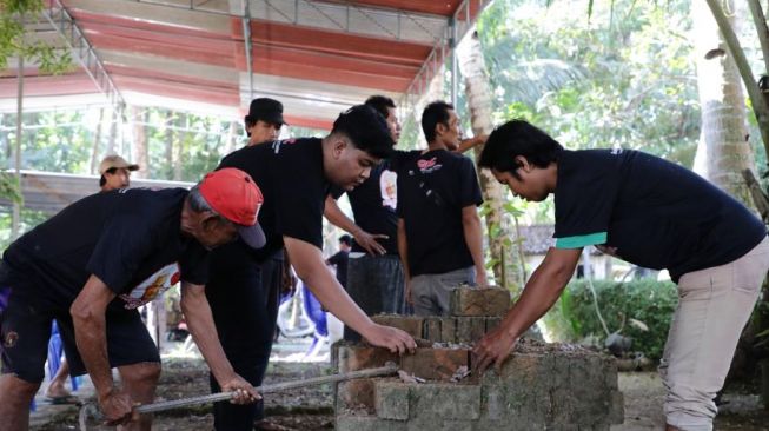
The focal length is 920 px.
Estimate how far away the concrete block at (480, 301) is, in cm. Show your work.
Endpoints: (450, 300), (511, 301)
True size ≈ 31.2 cm
Apparent size = √((511 − 450)² + (301 − 300)²) = 61 px
Distance from the camera = focal length × true size ÷ apparent size = 920 × 31.2 ÷ 61 = 470.6 cm
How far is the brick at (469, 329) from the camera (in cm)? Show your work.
Endpoints: (456, 330), (486, 330)
True size ≈ 15.1 cm
Apparent size = 486 − 456 = 30 px
Distance from the camera = focal length × true size ÷ apparent size = 920 × 15.1 ÷ 30 = 463.1 cm
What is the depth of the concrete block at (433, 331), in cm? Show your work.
Endpoints: (432, 316), (432, 342)
True size ≈ 12.6 cm
Apparent size = 342 − 316 = 26 px
Distance from the camera = focal length × true size ÷ apparent size = 920 × 12.6 ÷ 26 = 445.8 cm
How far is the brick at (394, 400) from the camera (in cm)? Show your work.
Endpoints: (392, 381), (392, 420)
True size ≈ 15.7 cm
Apparent size = 420 − 381 = 39 px
Distance from the camera = focal length × true size ÷ apparent size = 920 × 15.7 ÷ 39 = 370.4 cm
